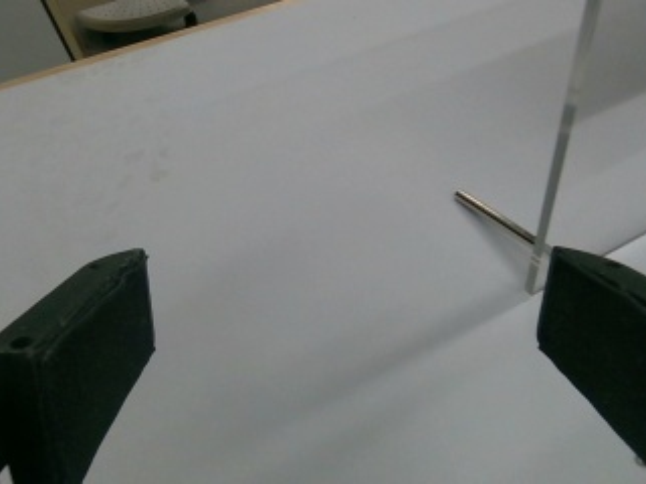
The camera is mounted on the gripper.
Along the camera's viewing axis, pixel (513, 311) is 8 in out.
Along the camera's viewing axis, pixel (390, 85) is 13 in out.
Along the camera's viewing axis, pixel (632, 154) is 8 in out.
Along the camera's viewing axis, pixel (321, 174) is 11 in out.
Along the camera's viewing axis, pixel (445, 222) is 10 in out.
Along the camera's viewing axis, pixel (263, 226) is 10 in out.
